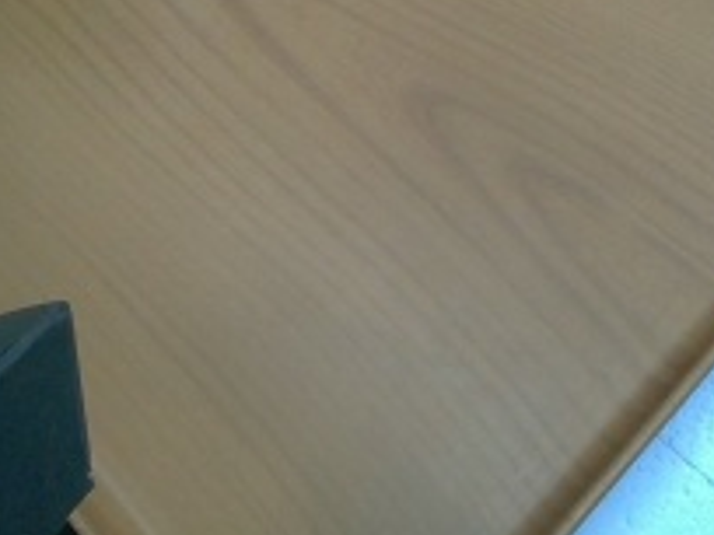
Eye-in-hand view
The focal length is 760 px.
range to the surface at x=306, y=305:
7.7 inches
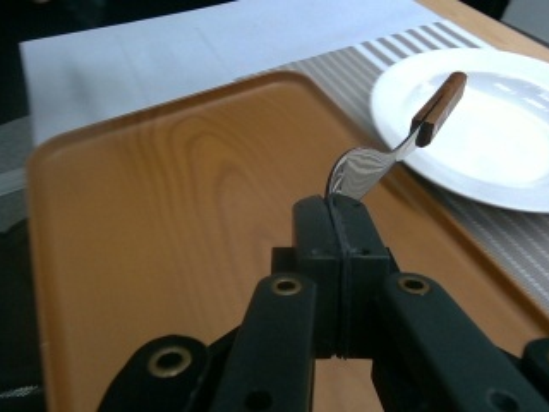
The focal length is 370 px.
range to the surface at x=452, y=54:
14.1 inches
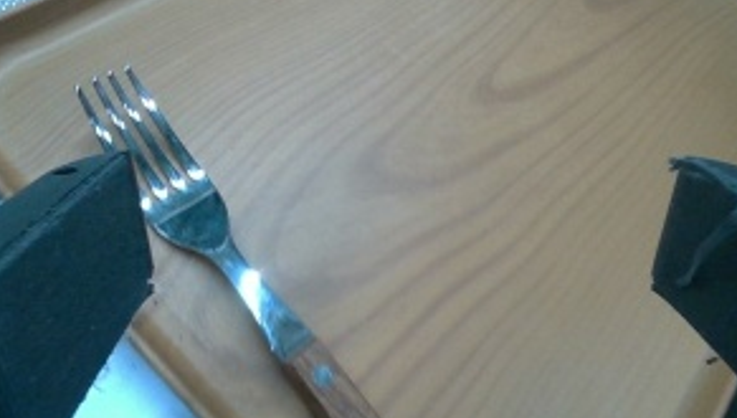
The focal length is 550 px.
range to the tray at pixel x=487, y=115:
9.1 inches
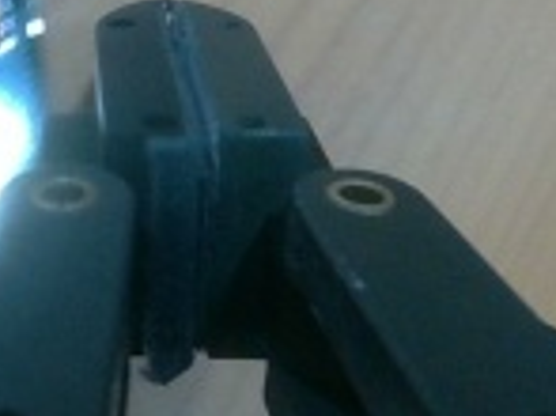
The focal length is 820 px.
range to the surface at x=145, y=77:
3.4 inches
